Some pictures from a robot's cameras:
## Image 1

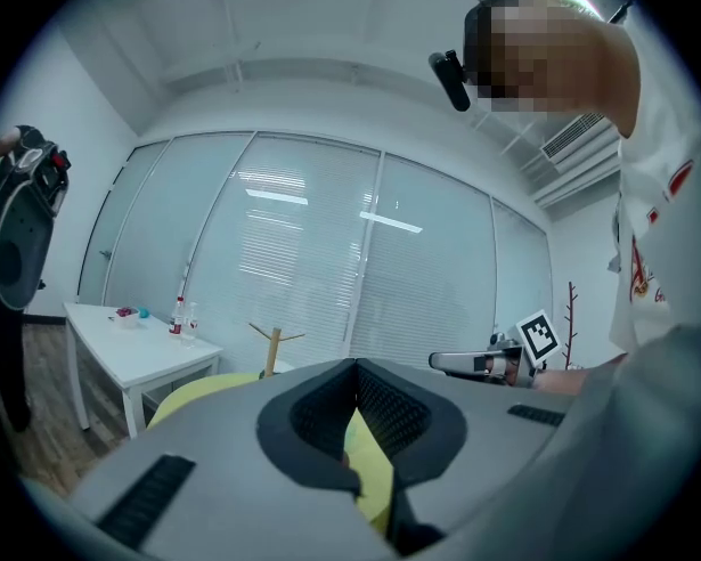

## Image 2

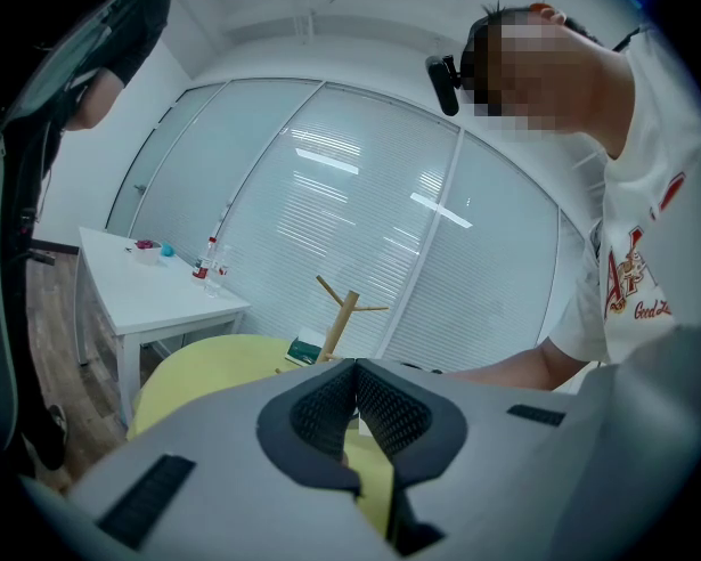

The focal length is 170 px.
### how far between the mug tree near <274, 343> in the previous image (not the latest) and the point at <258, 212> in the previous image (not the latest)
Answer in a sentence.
The mug tree near <274, 343> in the previous image (not the latest) and the point at <258, 212> in the previous image (not the latest) are 95 cm apart.

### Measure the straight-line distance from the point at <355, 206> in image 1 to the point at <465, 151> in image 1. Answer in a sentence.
The actual distance between the point at <355, 206> in image 1 and the point at <465, 151> in image 1 is close to 148 cm.

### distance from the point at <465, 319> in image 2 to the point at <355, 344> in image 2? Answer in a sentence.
The segment joining the point at <465, 319> in image 2 and the point at <355, 344> in image 2 has a length of 62 cm.

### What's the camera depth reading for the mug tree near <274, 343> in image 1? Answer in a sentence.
In camera coordinates, the mug tree near <274, 343> in image 1 has a depth of 41 cm.

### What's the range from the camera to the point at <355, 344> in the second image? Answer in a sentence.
From the lens, the point at <355, 344> in the second image is about 85 cm away.

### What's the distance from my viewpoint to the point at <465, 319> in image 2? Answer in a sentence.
From the lens, the point at <465, 319> in image 2 is about 84 cm away.

